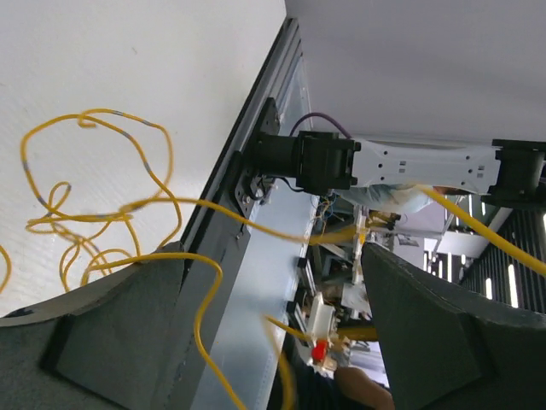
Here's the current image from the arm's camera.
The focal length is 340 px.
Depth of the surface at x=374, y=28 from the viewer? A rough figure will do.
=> 62 cm or so.
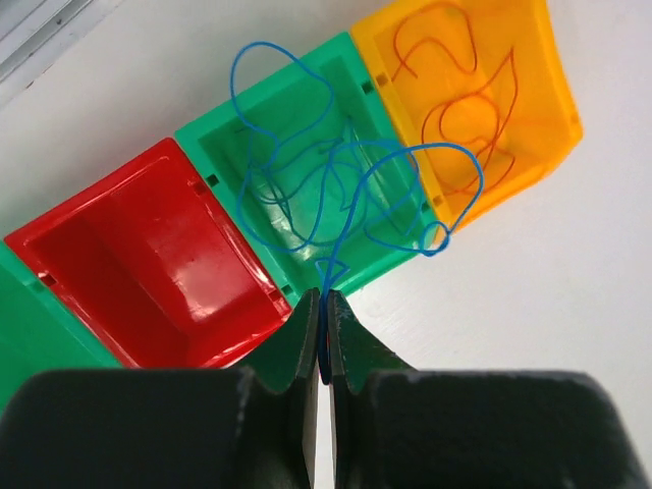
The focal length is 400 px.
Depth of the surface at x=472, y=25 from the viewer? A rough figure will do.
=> 31 cm or so.
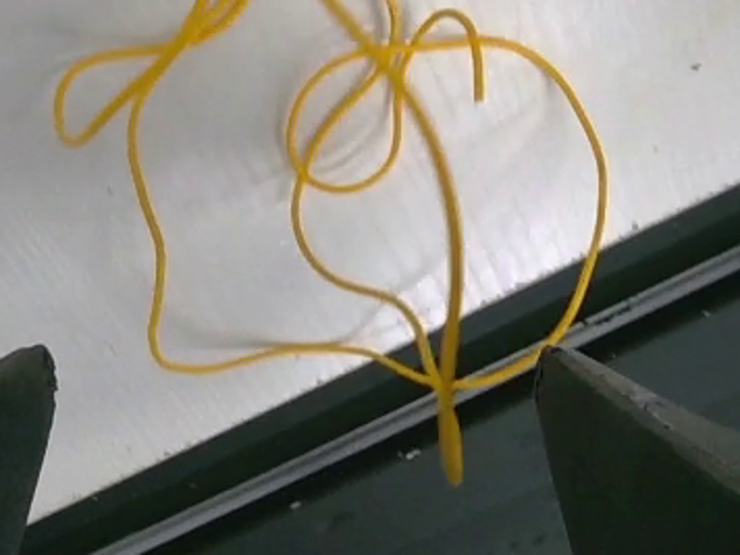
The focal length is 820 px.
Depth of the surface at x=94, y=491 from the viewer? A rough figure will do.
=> 24 cm or so.
